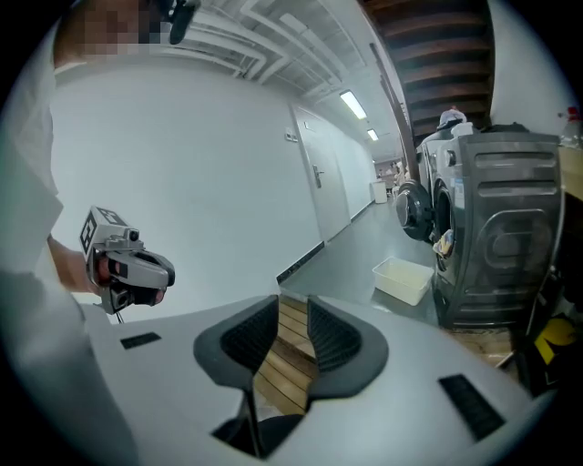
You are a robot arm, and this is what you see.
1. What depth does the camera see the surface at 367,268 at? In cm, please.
115.8 cm
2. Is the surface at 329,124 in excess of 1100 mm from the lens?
yes
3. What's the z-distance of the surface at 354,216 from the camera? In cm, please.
289.9 cm
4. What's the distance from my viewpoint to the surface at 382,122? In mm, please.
2995 mm
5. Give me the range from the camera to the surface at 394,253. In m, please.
1.228 m
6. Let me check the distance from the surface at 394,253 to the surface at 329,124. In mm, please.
2691 mm
